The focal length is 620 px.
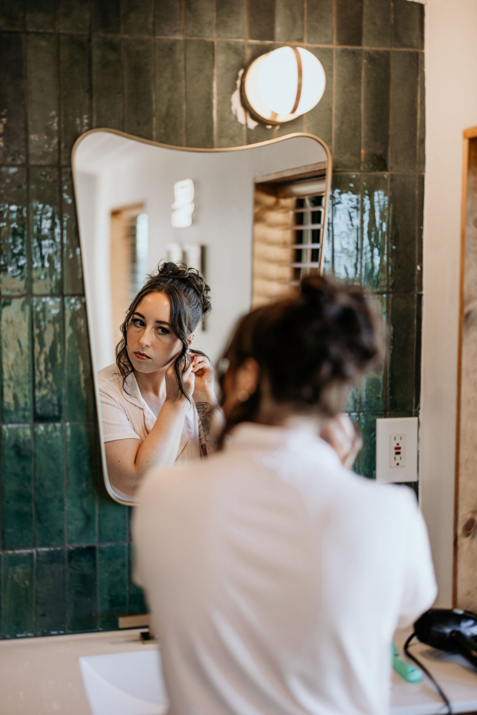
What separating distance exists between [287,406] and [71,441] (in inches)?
35.0

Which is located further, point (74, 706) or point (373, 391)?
point (373, 391)

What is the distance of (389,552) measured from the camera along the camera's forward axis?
2.26 feet

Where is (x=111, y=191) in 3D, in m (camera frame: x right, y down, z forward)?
(-0.29, -0.37, 1.40)

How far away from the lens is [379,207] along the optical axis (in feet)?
5.14

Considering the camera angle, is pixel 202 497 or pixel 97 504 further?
pixel 97 504

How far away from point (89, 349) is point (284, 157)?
2.11 feet

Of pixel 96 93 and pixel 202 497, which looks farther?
pixel 96 93

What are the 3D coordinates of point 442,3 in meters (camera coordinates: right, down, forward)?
(0.50, -0.87, 1.52)

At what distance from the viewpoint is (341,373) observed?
0.70 m

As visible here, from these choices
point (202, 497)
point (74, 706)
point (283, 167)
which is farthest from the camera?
point (283, 167)

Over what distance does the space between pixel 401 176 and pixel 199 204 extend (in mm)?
534

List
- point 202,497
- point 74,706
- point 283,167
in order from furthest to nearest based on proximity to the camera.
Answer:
point 283,167
point 74,706
point 202,497

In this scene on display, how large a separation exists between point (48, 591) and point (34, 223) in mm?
861

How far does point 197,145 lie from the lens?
1.45 meters

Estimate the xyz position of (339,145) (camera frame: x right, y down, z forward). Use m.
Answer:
(0.25, -0.52, 1.52)

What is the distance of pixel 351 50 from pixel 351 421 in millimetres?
912

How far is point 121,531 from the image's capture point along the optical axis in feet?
4.92

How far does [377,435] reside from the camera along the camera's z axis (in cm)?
160

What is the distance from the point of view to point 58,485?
4.77 feet

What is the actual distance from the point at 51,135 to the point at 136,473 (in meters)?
0.79

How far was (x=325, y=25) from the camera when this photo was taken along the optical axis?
149cm

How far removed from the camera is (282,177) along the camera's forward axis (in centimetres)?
146
